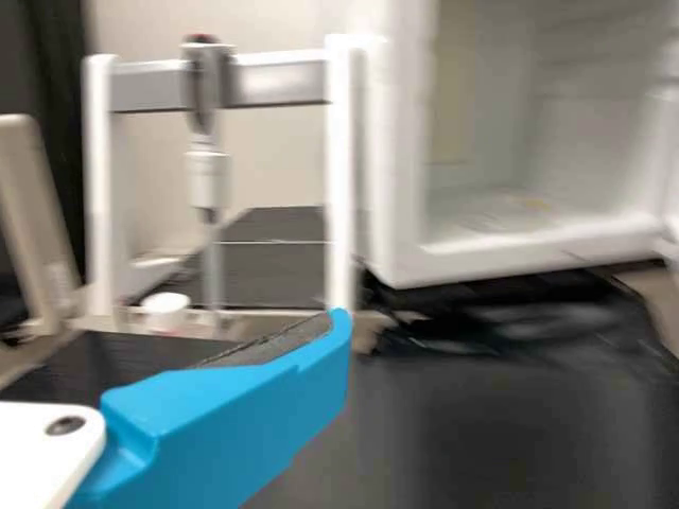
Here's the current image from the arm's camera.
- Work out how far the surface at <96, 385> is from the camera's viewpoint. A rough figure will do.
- 44 centimeters
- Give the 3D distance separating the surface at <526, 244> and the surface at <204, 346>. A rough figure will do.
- 35 centimeters
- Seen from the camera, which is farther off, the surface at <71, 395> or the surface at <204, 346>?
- the surface at <204, 346>
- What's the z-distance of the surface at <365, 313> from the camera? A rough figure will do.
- 54 centimeters
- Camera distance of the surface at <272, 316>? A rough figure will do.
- 57 centimeters
